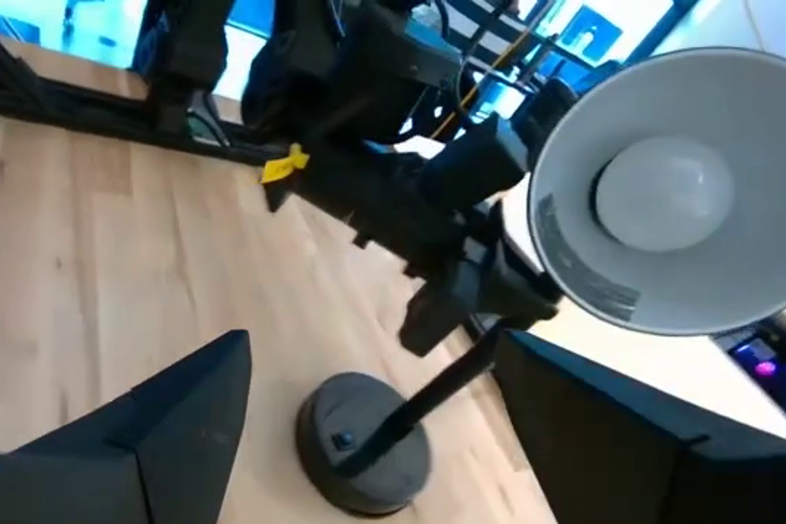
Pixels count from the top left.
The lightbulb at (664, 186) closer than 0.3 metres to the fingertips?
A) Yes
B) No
A
